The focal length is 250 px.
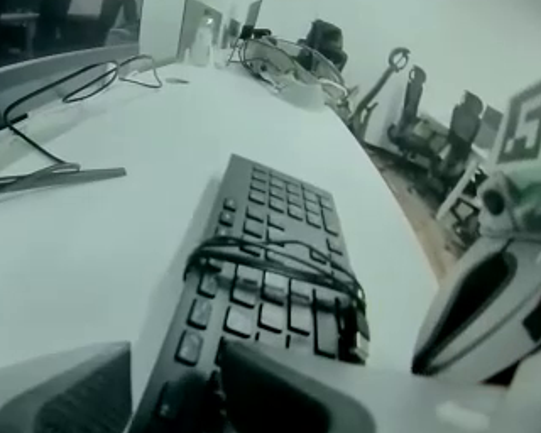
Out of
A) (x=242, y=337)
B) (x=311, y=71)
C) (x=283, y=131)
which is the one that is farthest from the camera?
(x=311, y=71)

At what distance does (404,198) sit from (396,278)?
9.187 feet

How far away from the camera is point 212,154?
33.8 centimetres

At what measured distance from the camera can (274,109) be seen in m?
0.648

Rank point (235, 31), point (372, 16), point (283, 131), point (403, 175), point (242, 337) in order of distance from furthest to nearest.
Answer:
point (403, 175), point (372, 16), point (235, 31), point (283, 131), point (242, 337)

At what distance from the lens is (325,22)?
2127mm

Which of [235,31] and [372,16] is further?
[372,16]

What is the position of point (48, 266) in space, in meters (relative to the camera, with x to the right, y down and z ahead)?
(-0.150, 0.037, 0.129)

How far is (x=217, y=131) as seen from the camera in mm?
412

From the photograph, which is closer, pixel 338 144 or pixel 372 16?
pixel 338 144

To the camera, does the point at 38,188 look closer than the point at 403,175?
Yes

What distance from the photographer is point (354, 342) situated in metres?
0.160

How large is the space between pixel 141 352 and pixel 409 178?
366.7cm

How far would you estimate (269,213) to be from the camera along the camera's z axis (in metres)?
0.229

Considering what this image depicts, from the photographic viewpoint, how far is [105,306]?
132 mm

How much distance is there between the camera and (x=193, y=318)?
12.7 centimetres

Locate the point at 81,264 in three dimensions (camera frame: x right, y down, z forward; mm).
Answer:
(-130, 36, 144)

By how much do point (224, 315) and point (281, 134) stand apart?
0.420m

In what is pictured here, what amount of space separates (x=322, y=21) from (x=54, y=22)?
8.786ft

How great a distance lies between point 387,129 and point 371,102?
1188 mm

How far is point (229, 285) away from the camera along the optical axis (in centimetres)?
15.6

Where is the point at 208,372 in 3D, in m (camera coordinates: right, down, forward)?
(-0.027, 0.082, 0.119)

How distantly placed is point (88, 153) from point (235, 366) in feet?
0.946
